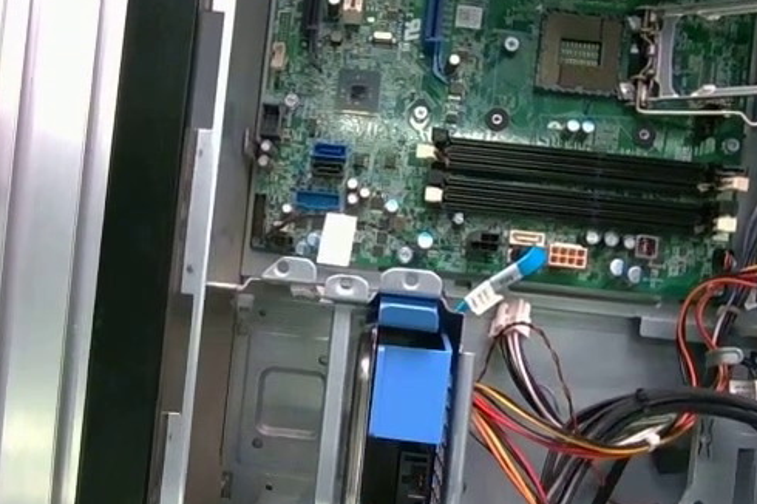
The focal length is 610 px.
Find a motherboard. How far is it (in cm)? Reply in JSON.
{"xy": [481, 91], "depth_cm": 30.9}
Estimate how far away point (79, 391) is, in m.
0.336
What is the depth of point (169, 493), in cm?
16.4
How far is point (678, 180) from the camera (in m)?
0.299
